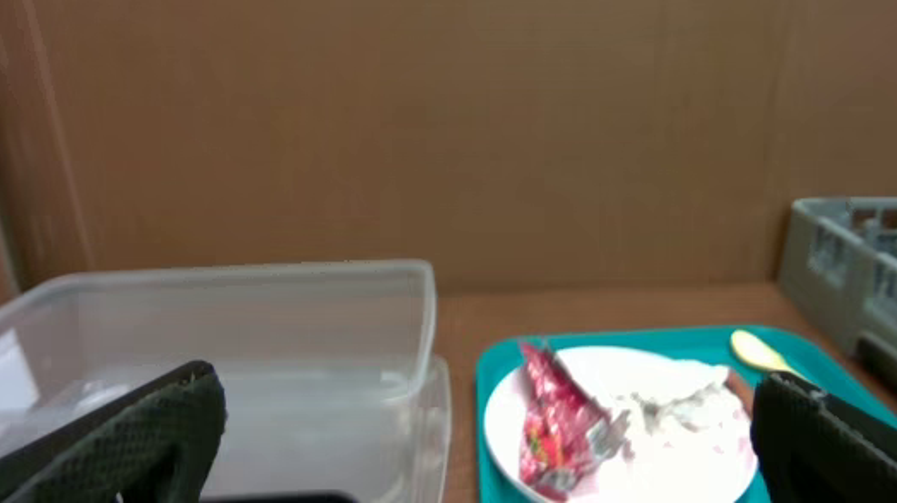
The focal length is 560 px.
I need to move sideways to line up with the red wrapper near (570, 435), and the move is 55 millimetres to the right.
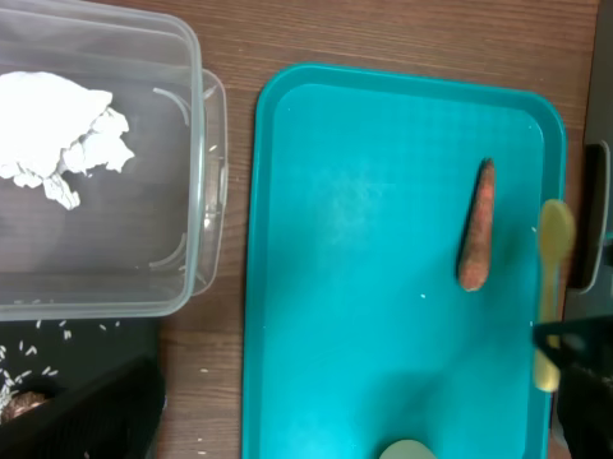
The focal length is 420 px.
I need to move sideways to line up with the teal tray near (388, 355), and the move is 25 millimetres to the right.
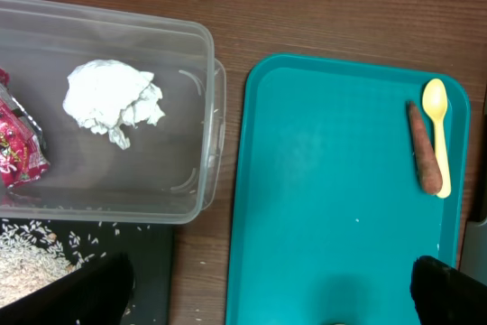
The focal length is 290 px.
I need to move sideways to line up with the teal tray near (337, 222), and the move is 85 millimetres to the right.
